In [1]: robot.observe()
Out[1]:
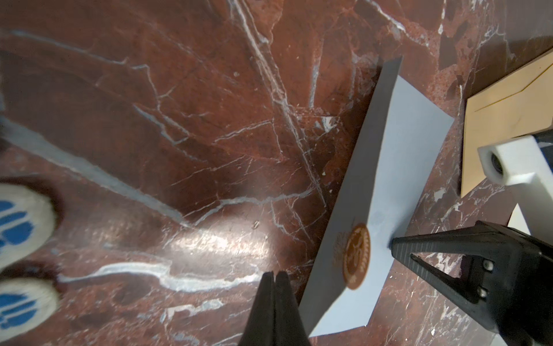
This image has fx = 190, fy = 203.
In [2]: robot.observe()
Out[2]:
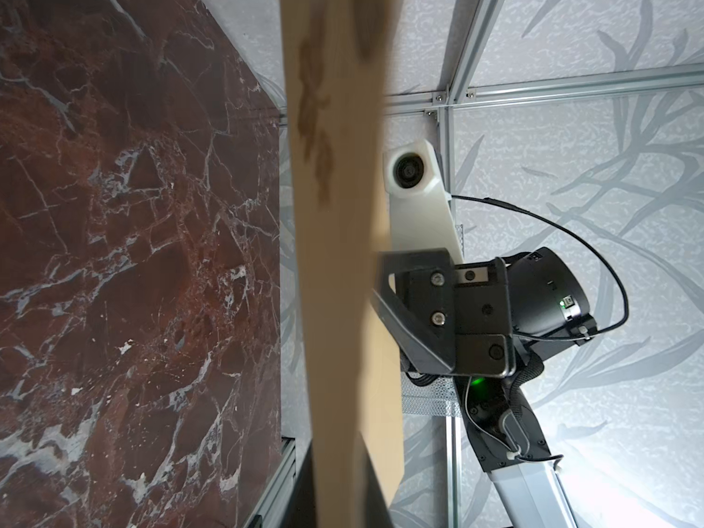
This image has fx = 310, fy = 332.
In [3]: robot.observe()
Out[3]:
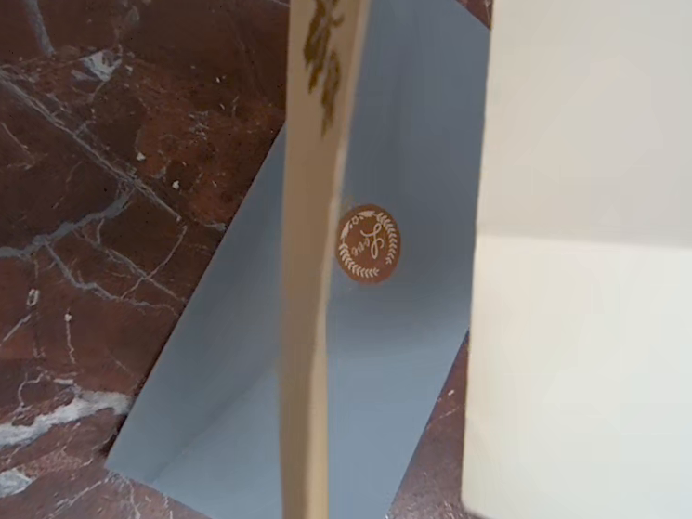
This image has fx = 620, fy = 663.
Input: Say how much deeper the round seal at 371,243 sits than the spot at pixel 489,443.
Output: In this image, the round seal at 371,243 is behind the spot at pixel 489,443 by roughly 0.096 m.
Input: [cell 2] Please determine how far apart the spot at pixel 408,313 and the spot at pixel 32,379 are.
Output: The estimated distance from the spot at pixel 32,379 to the spot at pixel 408,313 is 0.251 m.
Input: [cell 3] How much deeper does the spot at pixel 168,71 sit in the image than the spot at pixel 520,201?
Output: The spot at pixel 168,71 is farther from the camera than the spot at pixel 520,201 by 0.086 m.
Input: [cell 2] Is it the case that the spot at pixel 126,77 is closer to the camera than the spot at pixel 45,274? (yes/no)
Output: no
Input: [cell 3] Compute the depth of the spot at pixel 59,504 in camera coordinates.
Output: The estimated depth of the spot at pixel 59,504 from the camera is 0.204 m.
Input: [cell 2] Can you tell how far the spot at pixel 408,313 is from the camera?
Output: The range from the camera to the spot at pixel 408,313 is 0.148 m.
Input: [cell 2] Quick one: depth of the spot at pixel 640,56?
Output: The distance from the camera to the spot at pixel 640,56 is 0.629 m.
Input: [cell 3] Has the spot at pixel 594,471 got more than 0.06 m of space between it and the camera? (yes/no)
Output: yes
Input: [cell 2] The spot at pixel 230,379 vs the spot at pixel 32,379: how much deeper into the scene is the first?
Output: Seen from the camera, the spot at pixel 230,379 lies further off than the spot at pixel 32,379 by about 0.259 m.
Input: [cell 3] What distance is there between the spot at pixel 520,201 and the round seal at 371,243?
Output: The distance separating the spot at pixel 520,201 and the round seal at 371,243 is roughly 0.120 m.
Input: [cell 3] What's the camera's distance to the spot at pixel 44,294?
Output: In camera coordinates, the spot at pixel 44,294 has a depth of 0.203 m.
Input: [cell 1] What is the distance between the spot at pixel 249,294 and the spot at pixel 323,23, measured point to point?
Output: The Euclidean distance from the spot at pixel 249,294 to the spot at pixel 323,23 measures 0.171 m.
